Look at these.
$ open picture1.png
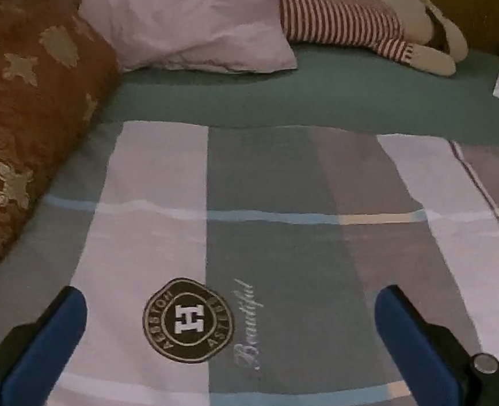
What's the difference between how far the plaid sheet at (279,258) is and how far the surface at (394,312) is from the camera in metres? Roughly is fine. With the surface at (394,312) set to zero depth, the plaid sheet at (279,258) sits at 0.26 meters.
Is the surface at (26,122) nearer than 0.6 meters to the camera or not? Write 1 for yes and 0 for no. 1
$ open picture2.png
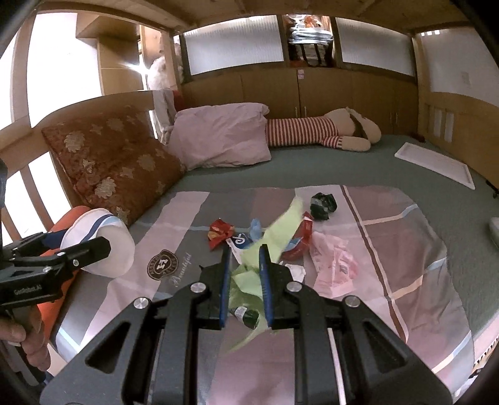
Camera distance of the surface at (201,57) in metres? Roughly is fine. From where the picture was taken, the surface at (201,57) is about 1.11 meters away.
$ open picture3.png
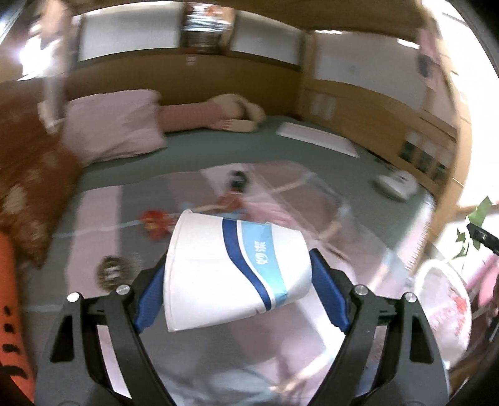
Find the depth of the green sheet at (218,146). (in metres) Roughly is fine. The estimated depth of the green sheet at (218,146) from the camera is 0.80 meters.
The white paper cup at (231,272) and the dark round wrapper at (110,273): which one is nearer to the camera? In this photo, of the white paper cup at (231,272) and the dark round wrapper at (110,273), the one closer to the camera is the white paper cup.
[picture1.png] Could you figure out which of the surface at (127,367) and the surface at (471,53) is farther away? Of the surface at (127,367) and the surface at (471,53), the more distant from the viewpoint is the surface at (471,53).
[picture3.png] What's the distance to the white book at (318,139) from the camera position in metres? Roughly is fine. The depth of the white book at (318,139) is 1.11 meters.
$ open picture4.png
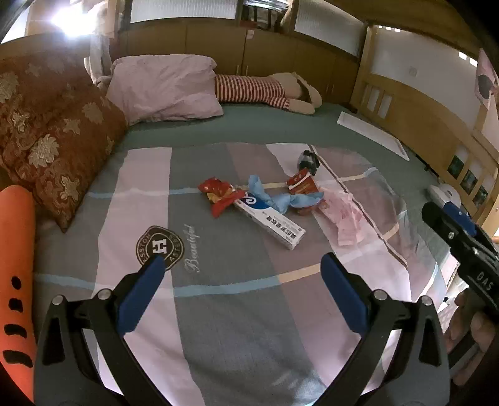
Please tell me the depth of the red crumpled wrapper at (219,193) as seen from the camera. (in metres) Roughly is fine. The range from the camera to the red crumpled wrapper at (219,193) is 0.35 meters.
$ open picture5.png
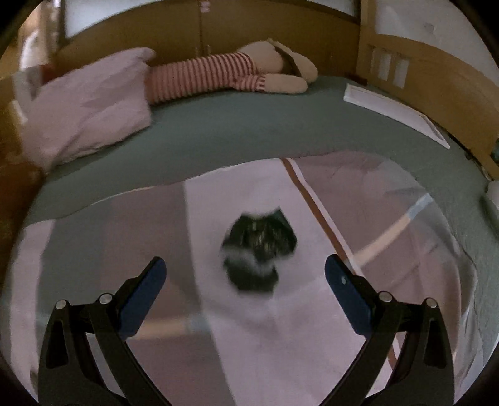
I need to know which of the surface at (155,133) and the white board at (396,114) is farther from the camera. Looking at the surface at (155,133) and the white board at (396,114), the one further back is the white board at (396,114).
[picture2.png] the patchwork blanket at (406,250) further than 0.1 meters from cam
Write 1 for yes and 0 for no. 1
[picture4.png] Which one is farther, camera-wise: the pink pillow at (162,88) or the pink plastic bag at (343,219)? Between the pink plastic bag at (343,219) and the pink pillow at (162,88), the one that lies farther from the camera is the pink pillow.
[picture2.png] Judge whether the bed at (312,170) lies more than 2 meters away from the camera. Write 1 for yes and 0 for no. 0
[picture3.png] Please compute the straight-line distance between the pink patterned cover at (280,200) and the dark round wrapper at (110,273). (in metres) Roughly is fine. The estimated distance from the dark round wrapper at (110,273) to the pink patterned cover at (280,200) is 0.45 meters.
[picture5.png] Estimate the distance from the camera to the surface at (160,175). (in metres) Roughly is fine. Looking through the camera, the surface at (160,175) is about 0.27 meters away.
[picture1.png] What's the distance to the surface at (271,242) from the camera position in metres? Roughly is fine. The surface at (271,242) lies at roughly 0.37 meters from the camera.
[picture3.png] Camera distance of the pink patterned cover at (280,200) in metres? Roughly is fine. Looking through the camera, the pink patterned cover at (280,200) is about 0.53 meters away.
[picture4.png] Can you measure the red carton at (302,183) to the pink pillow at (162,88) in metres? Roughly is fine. The distance from the red carton at (302,183) to the pink pillow at (162,88) is 0.63 meters.
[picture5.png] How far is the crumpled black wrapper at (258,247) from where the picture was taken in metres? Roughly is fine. Measured from the camera, the crumpled black wrapper at (258,247) is 0.13 meters away.
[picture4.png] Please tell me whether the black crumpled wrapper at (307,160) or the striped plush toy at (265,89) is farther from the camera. Of the black crumpled wrapper at (307,160) and the striped plush toy at (265,89), the more distant from the viewpoint is the striped plush toy.
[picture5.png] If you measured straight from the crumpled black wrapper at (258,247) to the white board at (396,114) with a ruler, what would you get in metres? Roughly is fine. Measured point to point, the crumpled black wrapper at (258,247) and the white board at (396,114) are 0.81 meters apart.
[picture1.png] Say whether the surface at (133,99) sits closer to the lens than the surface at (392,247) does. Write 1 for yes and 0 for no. 0
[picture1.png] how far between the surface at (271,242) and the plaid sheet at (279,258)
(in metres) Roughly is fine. The direct distance between the surface at (271,242) and the plaid sheet at (279,258) works out to 0.02 meters.
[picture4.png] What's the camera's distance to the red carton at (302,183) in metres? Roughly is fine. The red carton at (302,183) lies at roughly 0.38 meters from the camera.
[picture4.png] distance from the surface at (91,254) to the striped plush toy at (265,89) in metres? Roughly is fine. The straight-line distance between the surface at (91,254) and the striped plush toy at (265,89) is 1.00 meters.
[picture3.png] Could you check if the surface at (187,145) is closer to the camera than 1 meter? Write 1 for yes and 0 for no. 1
